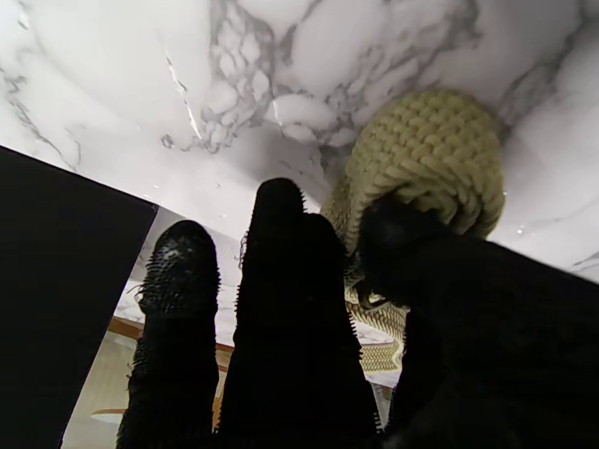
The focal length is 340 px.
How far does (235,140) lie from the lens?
0.132m

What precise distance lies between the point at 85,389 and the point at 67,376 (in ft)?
1.675

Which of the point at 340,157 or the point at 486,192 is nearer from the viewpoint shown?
the point at 486,192

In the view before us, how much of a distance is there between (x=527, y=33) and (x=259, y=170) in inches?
4.00

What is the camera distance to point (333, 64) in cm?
9.6

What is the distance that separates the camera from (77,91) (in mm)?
124

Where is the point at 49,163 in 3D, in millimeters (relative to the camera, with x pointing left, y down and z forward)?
(115, -28, 167)

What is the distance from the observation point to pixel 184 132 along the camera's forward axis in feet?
0.436

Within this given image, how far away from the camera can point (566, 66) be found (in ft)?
0.272

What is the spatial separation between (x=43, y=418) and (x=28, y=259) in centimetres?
6.3

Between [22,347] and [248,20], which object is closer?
[248,20]

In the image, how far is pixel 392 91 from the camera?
100 mm

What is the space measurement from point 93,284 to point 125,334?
534 millimetres

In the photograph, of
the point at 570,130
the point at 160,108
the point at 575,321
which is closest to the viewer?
the point at 575,321

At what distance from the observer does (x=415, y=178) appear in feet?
0.295

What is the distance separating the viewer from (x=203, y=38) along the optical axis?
9.8cm

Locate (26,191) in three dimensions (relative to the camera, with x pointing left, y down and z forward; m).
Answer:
(0.120, -0.015, 0.160)

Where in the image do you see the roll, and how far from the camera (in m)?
[428,156], 0.088 m
